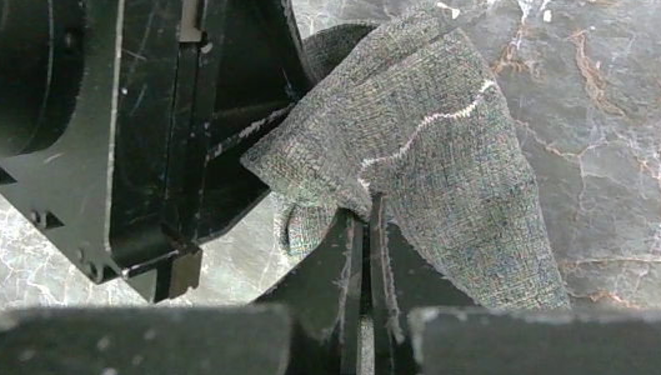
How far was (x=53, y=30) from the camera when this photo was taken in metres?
0.082

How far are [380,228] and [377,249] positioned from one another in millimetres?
14

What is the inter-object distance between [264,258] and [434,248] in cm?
7.3

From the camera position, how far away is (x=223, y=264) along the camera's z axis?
0.708ft

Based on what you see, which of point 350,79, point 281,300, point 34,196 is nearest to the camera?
point 281,300

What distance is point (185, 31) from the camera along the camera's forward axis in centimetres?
9.1

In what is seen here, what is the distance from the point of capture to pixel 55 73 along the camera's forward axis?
8.5cm

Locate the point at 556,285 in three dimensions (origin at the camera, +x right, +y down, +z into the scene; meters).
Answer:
(0.066, 0.029, 0.155)

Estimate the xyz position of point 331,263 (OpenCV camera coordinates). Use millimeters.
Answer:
(0, 13, 98)

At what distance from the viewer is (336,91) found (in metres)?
0.145

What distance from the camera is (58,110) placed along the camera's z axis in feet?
0.294

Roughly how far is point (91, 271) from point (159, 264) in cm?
1.3

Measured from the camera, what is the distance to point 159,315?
0.035 metres

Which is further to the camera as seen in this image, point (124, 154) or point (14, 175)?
point (14, 175)

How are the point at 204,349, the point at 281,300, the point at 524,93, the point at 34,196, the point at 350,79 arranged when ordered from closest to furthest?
the point at 204,349 < the point at 281,300 < the point at 34,196 < the point at 350,79 < the point at 524,93

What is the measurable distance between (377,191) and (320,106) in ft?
0.091

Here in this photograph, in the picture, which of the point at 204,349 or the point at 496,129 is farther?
the point at 496,129

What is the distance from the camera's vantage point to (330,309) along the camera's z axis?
77 mm

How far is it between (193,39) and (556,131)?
12.1cm

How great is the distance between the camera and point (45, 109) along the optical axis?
89 mm

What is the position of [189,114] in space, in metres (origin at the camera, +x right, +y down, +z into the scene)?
(-0.026, -0.014, 0.104)

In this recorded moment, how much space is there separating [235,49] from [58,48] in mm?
48

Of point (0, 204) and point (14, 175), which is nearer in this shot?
point (14, 175)
